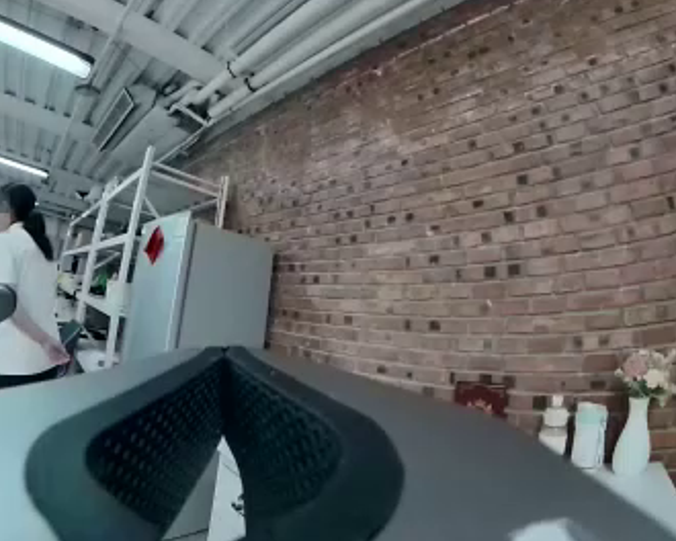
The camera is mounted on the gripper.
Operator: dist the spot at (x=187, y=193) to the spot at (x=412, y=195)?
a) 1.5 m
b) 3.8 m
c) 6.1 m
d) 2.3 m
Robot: a
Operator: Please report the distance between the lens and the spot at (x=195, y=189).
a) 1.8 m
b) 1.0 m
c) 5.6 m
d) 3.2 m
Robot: a
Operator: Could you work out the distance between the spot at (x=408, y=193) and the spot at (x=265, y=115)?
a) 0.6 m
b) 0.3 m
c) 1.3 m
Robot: c
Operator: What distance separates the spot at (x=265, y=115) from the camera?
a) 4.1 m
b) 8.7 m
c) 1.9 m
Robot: c
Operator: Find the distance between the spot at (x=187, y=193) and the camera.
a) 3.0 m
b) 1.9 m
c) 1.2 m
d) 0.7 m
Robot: b
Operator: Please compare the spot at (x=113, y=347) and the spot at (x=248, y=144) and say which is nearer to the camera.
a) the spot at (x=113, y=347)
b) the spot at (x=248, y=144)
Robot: a
